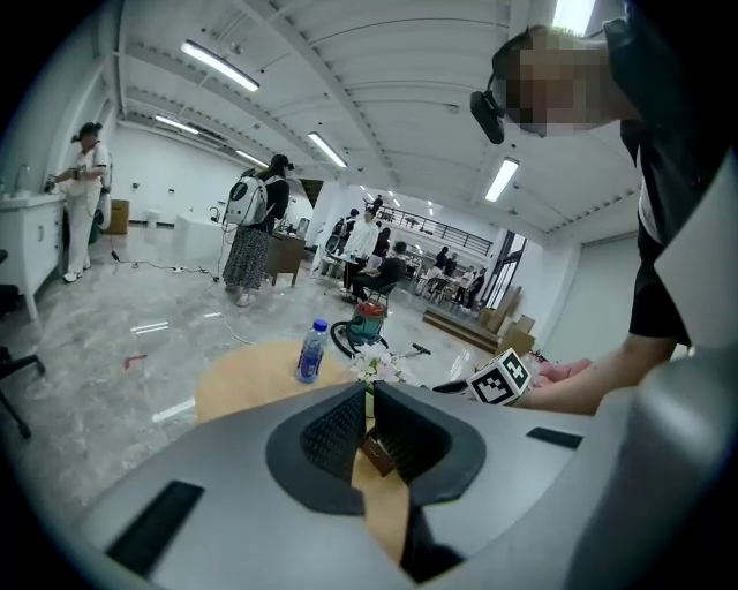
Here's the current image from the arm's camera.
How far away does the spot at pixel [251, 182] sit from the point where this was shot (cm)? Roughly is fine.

Close to 115 centimeters.

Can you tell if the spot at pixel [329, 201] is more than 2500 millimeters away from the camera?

yes

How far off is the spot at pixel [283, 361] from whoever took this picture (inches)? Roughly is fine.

Roughly 22 inches from the viewpoint.

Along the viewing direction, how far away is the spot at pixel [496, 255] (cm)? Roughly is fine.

Roughly 444 centimeters from the viewpoint.

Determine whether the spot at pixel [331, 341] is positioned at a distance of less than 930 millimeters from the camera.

no

